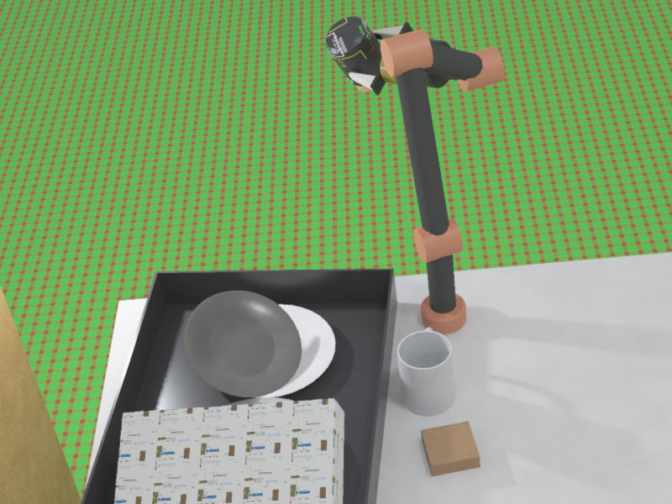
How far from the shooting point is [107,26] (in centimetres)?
441.1

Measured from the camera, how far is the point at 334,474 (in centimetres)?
166.5

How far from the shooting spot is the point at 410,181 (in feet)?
11.648

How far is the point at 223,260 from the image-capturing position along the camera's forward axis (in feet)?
11.078

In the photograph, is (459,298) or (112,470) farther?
(459,298)

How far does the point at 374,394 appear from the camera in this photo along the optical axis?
1957 mm

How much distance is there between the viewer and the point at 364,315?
2.094 metres

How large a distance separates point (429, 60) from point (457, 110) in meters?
1.993

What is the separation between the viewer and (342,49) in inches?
79.76

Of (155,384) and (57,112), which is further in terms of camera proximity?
(57,112)

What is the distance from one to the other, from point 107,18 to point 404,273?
1770 millimetres

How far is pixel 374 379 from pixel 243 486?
1.211 ft

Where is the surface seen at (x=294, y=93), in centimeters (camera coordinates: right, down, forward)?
(-12.9, -49.2, 395.5)

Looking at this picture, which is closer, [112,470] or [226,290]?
[112,470]

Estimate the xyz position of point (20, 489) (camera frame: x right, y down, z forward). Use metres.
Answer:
(-0.544, 0.410, 2.196)

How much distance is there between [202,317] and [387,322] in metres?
0.292

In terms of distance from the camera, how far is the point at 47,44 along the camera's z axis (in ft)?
14.303
